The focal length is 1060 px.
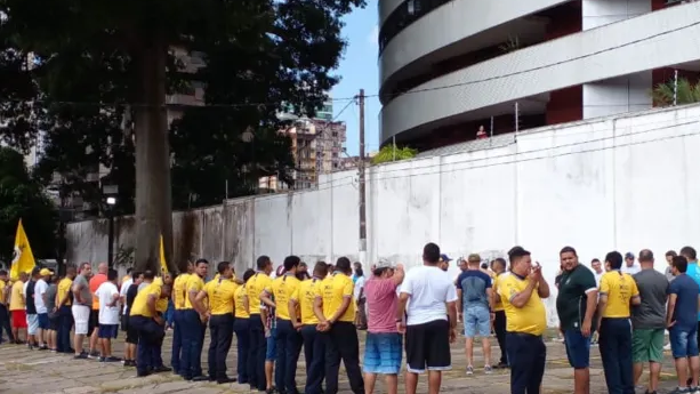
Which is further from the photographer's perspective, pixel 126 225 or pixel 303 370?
pixel 126 225

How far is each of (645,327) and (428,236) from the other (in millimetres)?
15950

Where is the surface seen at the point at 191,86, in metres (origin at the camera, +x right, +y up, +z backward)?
(-6.40, 4.49, -43.68)

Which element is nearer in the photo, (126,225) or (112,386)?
(112,386)

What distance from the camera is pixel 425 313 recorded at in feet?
36.1

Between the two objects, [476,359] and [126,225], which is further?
[126,225]

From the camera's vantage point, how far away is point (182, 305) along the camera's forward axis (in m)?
15.7

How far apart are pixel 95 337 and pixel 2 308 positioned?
564 cm

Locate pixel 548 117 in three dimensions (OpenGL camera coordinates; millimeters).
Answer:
(6208, 2503, -32709)

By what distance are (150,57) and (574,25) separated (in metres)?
12.8

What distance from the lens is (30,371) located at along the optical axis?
1892 centimetres

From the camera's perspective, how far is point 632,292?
11.4 metres

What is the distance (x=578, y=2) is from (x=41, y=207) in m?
20.9

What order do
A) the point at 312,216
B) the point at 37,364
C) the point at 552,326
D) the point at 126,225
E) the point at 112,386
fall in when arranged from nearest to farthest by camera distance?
the point at 112,386 < the point at 37,364 < the point at 552,326 < the point at 312,216 < the point at 126,225

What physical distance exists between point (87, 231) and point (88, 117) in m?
6.96

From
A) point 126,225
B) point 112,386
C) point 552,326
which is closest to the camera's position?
point 112,386

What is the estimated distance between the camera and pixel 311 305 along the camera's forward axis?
1256 centimetres

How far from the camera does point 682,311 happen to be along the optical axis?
1199 cm

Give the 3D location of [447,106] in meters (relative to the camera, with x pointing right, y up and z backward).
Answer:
(3.43, 3.19, -37.22)

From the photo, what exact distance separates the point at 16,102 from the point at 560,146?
2065 centimetres

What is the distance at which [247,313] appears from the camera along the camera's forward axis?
14.4 metres

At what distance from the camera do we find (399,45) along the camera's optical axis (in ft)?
136

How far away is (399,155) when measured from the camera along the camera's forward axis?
29.5 m
